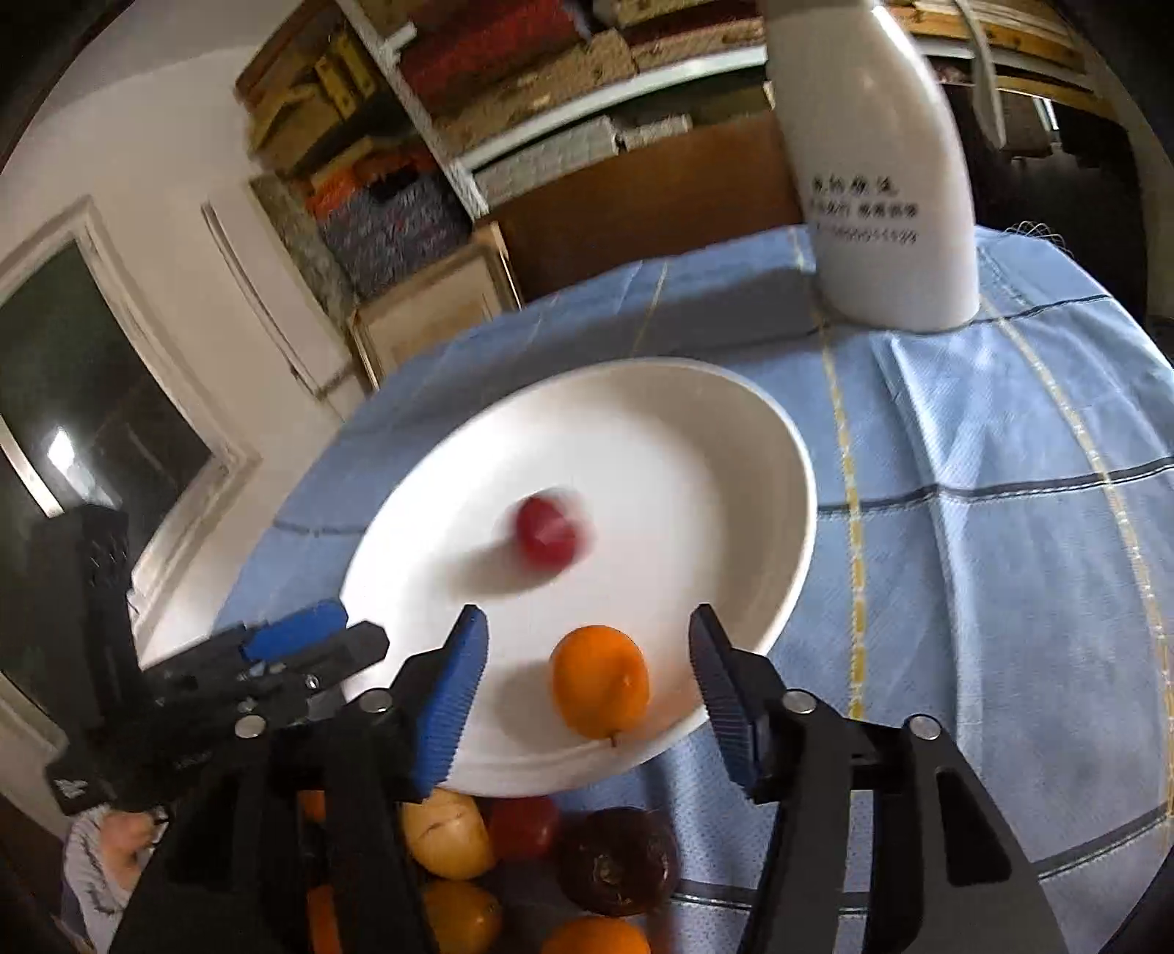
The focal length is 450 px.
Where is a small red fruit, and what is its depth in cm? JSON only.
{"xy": [544, 531], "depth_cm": 21.1}
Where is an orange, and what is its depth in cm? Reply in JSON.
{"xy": [596, 667], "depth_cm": 14.1}
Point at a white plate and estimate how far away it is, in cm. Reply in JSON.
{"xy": [687, 468], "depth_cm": 23.5}
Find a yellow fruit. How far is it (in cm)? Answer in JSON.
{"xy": [446, 833], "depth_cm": 11.9}
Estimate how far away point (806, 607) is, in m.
0.16
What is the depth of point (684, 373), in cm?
25.2
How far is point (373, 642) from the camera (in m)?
0.16
